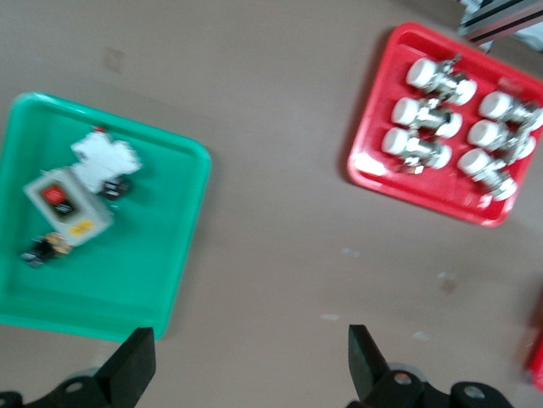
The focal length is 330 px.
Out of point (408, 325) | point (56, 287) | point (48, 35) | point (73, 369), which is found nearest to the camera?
point (48, 35)

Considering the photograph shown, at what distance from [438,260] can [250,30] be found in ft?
1.725

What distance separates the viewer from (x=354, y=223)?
0.580 meters

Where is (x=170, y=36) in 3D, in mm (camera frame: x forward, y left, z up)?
(464, 148, 242)

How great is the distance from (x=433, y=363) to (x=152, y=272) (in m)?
0.593

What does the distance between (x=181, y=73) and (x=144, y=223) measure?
0.230 metres

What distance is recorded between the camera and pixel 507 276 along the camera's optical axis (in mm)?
671

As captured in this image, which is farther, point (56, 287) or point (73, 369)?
point (73, 369)

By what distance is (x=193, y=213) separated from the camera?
1.616 ft

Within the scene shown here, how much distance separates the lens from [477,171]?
0.567 meters

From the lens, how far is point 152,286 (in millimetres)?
527

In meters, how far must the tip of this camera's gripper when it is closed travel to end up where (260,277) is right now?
0.405

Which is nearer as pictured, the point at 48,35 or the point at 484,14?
the point at 48,35

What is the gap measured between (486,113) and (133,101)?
573 millimetres

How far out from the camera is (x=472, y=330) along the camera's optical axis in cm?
68.1

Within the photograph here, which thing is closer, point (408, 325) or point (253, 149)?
point (253, 149)

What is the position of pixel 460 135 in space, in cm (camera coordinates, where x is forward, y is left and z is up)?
(58.0, -33.0, 12.8)

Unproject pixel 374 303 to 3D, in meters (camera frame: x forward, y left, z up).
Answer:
(0.621, -0.190, -0.180)

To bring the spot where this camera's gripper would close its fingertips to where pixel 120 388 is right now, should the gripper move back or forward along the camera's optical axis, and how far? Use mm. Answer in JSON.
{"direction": "back", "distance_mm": 47}

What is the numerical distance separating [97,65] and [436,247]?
641 mm

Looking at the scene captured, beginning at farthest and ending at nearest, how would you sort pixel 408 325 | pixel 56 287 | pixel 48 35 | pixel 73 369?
pixel 408 325 → pixel 73 369 → pixel 56 287 → pixel 48 35

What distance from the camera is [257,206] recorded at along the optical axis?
21.22 inches

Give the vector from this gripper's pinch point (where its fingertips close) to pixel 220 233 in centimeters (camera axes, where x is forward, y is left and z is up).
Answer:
(37.1, 7.7, 2.1)

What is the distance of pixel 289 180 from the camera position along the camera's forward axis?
1.774 ft

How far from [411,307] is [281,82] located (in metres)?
0.484

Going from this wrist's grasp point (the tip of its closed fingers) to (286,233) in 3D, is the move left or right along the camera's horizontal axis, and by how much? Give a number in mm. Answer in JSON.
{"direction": "right", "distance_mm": 31}

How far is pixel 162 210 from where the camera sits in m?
0.506
